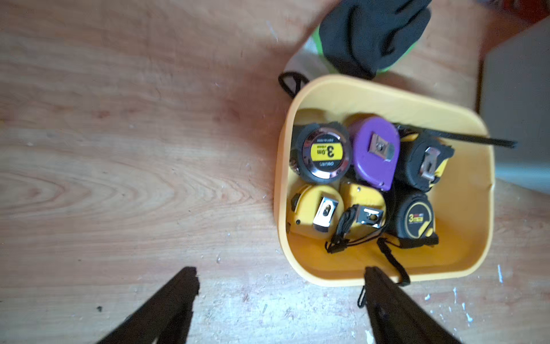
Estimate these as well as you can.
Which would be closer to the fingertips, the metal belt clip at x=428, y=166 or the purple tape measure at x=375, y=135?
purple tape measure
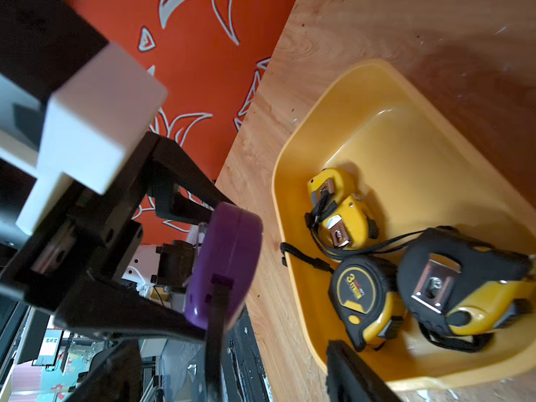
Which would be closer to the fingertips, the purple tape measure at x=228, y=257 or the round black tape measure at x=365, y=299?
purple tape measure
